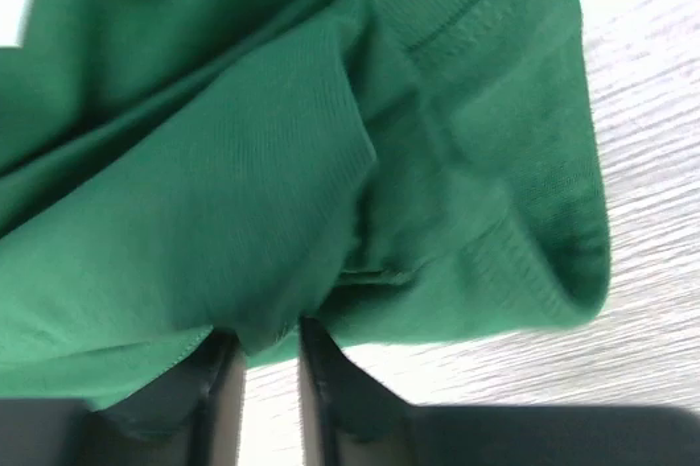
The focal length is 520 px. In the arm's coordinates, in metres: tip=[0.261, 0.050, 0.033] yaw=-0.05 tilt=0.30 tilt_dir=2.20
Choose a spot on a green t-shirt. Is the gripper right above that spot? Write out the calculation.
Green t-shirt: at (246, 141)
Where the gripper would land: (269, 328)
Error right in the image ≈ -0.007 m
Error up in the image ≈ 0.054 m
Image right, in the arm's axes = (cos(yaw), sin(yaw)) = (cos(-0.05), sin(-0.05)) = (0.999, -0.050)
Image up, in the arm's axes = (-sin(yaw), cos(yaw)) = (0.050, 0.999)
Move = error right × image right + error up × image up = -0.007 × (0.999, -0.050) + 0.054 × (0.050, 0.999) = (-0.004, 0.054) m
Goal = tip + move = (0.261, 0.050) + (-0.004, 0.054) = (0.257, 0.104) m
Distance to move = √((-0.004)² + 0.054²) = 0.054 m
Lined up (within 0.02 m)? 0.054 ≥ 0.02, so no
